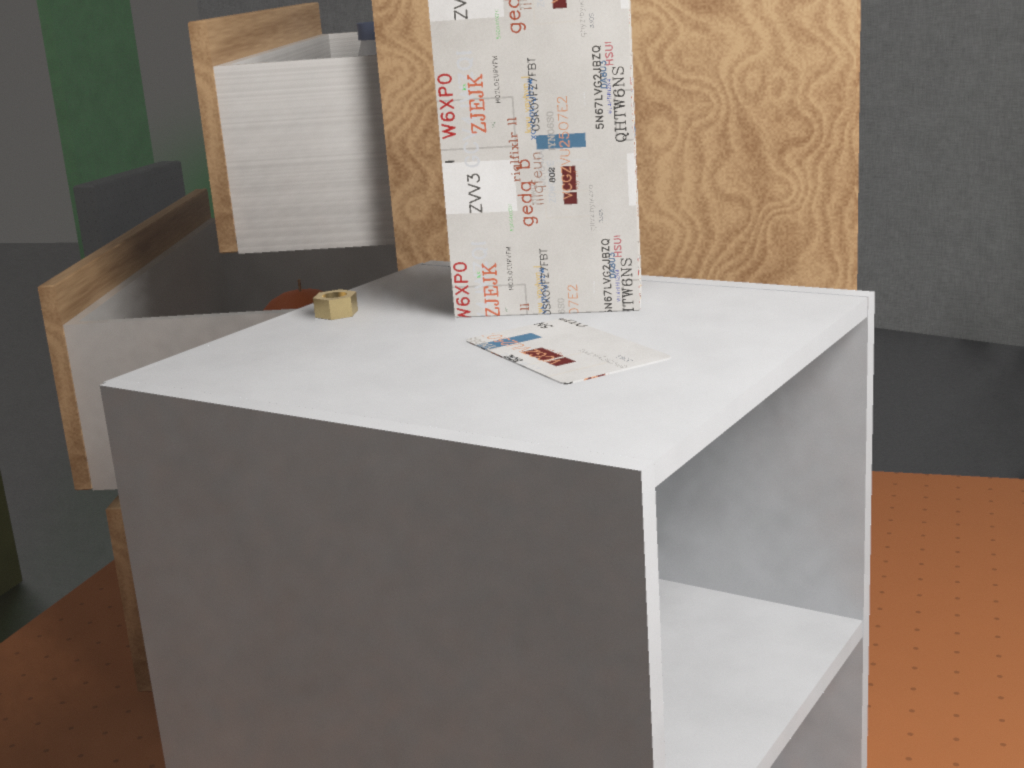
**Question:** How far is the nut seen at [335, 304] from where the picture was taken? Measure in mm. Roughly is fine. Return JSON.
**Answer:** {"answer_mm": 643}

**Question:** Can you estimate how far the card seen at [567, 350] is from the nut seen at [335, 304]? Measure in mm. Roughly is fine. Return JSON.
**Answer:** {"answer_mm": 139}

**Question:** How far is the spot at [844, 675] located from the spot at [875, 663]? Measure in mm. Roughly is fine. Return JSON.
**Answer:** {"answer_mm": 306}

